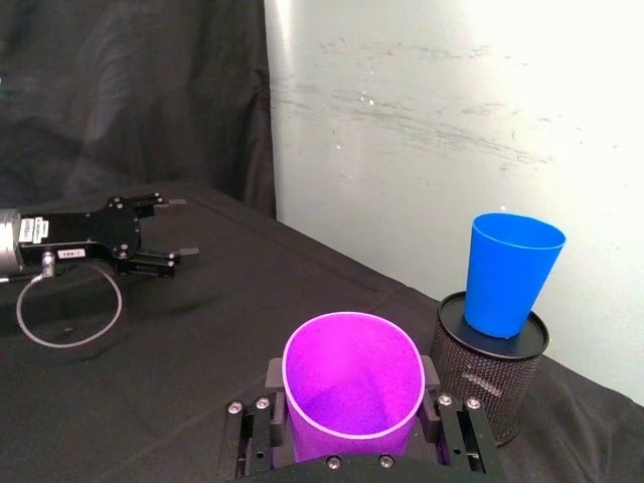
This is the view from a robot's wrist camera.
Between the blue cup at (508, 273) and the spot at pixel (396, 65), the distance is 62.2 cm.
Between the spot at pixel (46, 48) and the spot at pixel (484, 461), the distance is 86.1 cm.
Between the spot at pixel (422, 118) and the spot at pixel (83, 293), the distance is 64.2 cm.
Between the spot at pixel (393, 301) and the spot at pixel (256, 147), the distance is 64.8 cm.
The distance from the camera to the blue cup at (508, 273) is 27.0 cm.
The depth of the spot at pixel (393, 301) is 50.1 cm.
